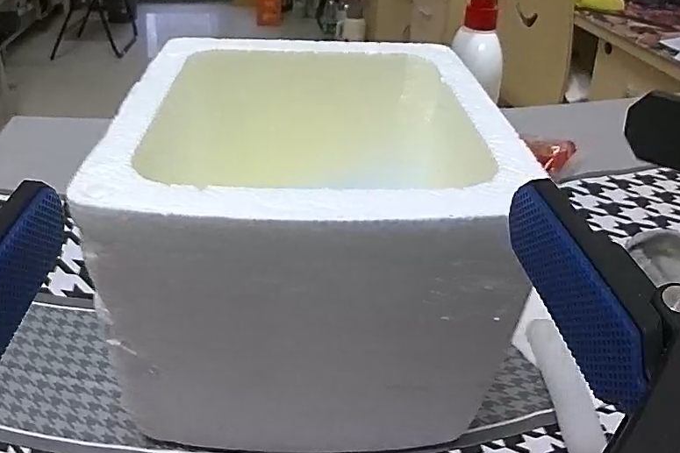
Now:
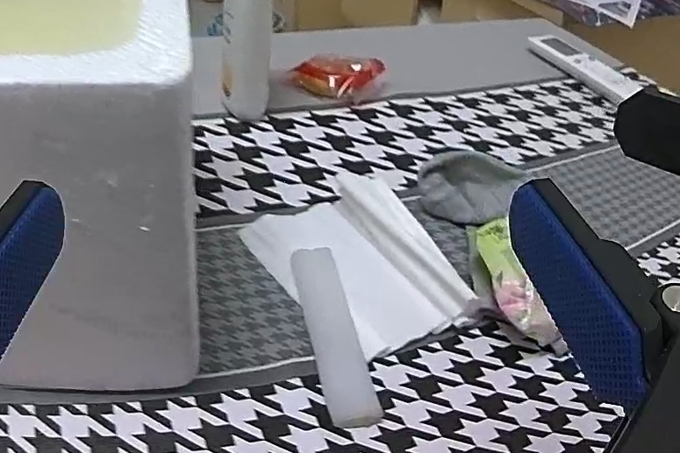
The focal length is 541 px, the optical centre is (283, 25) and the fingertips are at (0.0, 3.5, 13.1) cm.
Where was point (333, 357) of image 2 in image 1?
[568, 409]
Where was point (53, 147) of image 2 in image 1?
[451, 263]
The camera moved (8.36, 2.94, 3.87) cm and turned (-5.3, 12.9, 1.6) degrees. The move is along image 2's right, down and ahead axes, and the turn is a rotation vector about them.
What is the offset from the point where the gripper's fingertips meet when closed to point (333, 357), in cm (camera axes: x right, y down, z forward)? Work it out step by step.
Match in image 1: (568, 409)
Lens distortion: too large to triangulate
Estimated depth: about 20.9 cm
Right of the camera: about 2.2 cm
Down from the camera: about 14.9 cm
From the fingertips = (right, down, depth) - fingertips = (2.2, 14.9, 20.9) - (0.0, 3.5, 13.1) = (2.2, 11.4, 7.8) cm
Is that point where the fingertips would close? no
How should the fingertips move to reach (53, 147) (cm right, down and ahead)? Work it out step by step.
Match in image 1: (451, 263)
Lens distortion: too large to triangulate
Estimated depth: about 13.6 cm
Right of the camera: about -6.3 cm
Down from the camera: about 3.4 cm
From the fingertips = (right, down, depth) - fingertips = (-6.3, 3.4, 13.6) - (0.0, 3.5, 13.1) = (-6.3, -0.1, 0.5) cm
Is that point where the fingertips would close? no
